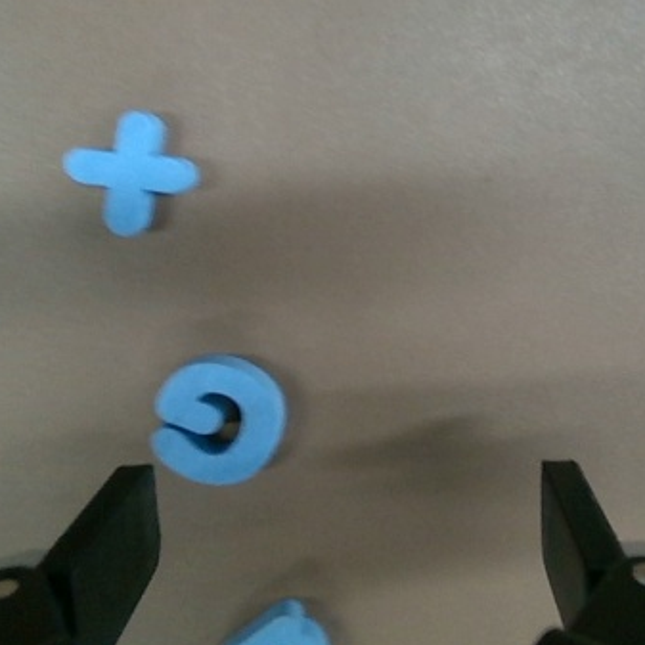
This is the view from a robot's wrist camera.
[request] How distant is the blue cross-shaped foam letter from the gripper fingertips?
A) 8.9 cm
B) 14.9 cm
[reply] A
